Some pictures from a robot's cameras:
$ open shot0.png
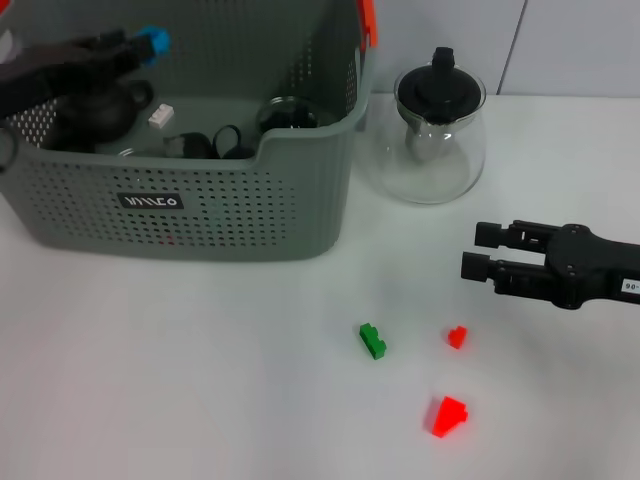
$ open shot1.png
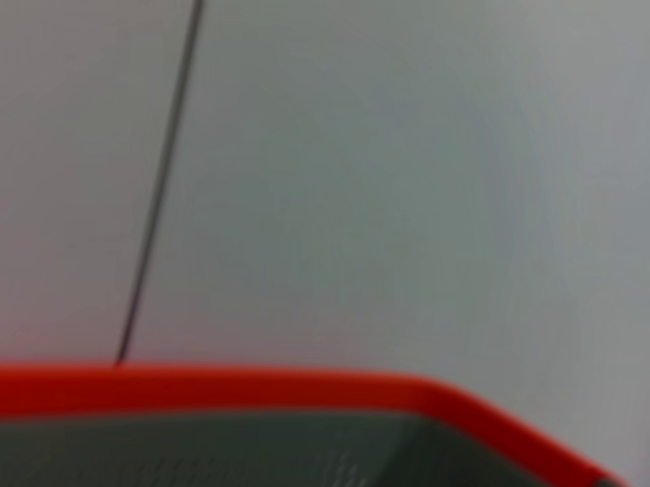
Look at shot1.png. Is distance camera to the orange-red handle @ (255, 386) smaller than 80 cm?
yes
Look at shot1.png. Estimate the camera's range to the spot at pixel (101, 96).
Approximately 27.8 cm.
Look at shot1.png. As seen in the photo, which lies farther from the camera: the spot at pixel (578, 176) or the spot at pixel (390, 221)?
It would be the spot at pixel (578, 176).
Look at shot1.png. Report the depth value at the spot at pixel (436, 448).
40.6 cm or so.
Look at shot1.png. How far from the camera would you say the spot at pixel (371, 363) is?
Around 42.6 cm.
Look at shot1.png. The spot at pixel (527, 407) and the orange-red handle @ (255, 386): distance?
Just about 31.6 cm.
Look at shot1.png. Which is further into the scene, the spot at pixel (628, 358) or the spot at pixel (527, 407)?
The spot at pixel (628, 358) is the farther one.
